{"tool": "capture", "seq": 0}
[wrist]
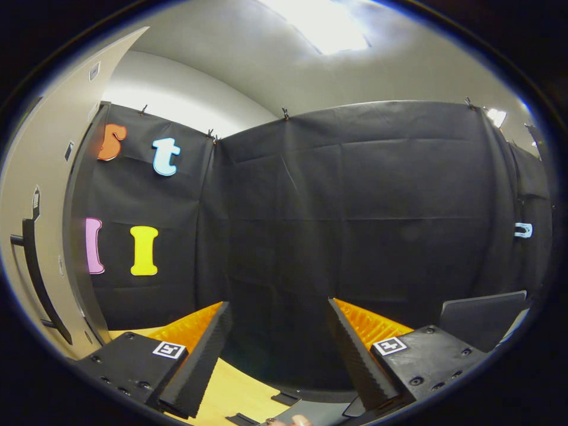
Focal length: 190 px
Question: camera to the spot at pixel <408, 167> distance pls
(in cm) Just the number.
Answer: 66.1

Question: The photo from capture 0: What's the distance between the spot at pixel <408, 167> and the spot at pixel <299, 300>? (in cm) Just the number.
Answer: 82.9

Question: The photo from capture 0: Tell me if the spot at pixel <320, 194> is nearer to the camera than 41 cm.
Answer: No

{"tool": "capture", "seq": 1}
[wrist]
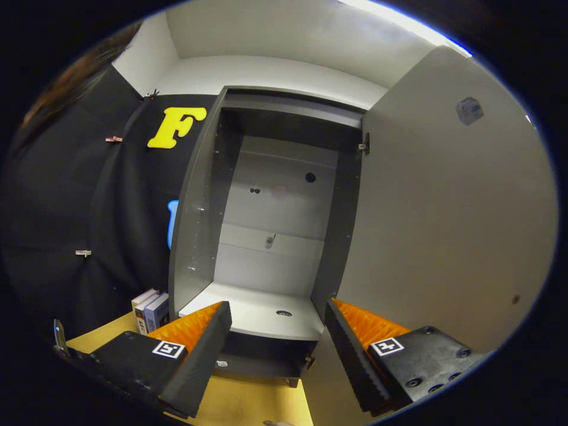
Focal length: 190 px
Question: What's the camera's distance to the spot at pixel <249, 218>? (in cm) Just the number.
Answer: 66.5

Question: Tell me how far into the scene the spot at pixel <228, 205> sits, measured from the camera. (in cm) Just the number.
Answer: 65.9

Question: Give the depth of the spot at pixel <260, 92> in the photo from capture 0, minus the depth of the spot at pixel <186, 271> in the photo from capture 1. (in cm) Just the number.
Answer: 167.1

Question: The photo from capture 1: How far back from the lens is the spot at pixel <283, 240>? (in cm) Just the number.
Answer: 67.2

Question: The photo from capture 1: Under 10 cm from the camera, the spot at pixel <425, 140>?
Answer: No

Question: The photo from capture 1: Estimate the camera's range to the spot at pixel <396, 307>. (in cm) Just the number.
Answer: 19.4

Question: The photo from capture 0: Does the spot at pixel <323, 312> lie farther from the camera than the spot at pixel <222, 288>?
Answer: No

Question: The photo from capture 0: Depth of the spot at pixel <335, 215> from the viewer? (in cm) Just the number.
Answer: 79.0

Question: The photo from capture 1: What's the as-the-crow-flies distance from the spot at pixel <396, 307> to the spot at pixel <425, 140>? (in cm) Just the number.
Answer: 26.6

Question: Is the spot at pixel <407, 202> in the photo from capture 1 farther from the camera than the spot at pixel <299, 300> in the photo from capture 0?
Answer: No

